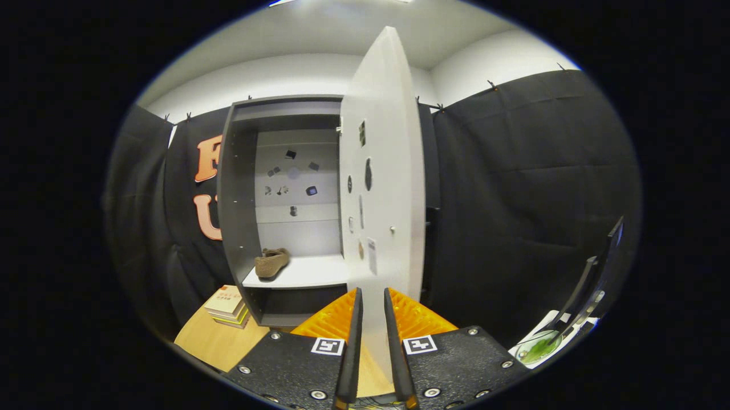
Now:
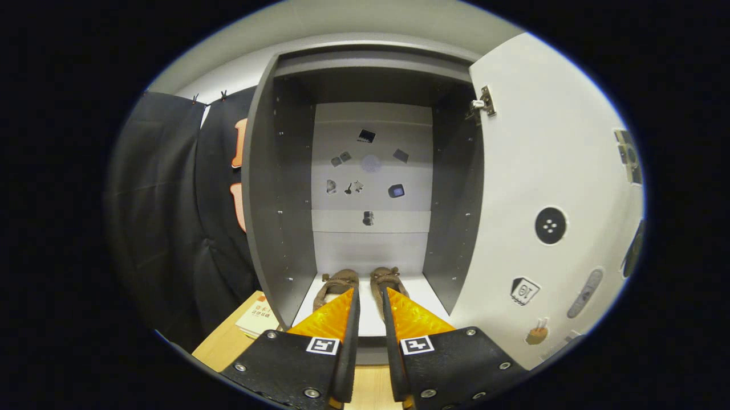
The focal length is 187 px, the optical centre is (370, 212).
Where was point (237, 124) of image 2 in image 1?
[199, 145]
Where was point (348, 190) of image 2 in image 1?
[279, 192]
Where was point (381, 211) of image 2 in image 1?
[302, 205]
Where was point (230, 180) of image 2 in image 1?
[193, 192]
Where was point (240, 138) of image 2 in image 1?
[202, 157]
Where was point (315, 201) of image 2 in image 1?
[257, 201]
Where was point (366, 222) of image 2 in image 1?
[292, 214]
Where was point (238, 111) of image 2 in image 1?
[200, 133]
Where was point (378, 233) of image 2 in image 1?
[301, 221]
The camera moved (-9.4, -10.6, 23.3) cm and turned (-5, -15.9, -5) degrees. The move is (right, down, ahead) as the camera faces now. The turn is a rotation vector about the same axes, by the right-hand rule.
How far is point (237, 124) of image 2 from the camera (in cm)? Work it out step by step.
Same point in image 1: (199, 145)
Lens distortion: too large to triangulate
Depth by eye ≈ 66.9 cm
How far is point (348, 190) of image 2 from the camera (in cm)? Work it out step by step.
Same point in image 1: (279, 192)
Lens distortion: too large to triangulate
Depth by eye ≈ 51.6 cm
